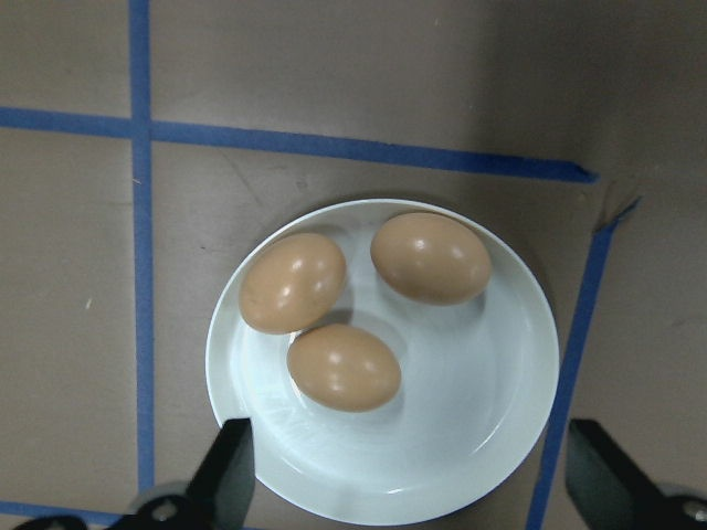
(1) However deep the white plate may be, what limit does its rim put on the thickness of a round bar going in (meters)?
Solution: 0.178
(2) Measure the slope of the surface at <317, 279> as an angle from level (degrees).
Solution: 23
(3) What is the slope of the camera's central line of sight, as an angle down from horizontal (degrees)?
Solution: 74
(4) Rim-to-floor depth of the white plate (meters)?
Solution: 0.015
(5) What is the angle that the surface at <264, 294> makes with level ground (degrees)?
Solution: 18
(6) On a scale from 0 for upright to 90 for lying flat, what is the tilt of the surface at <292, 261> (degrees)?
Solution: 61
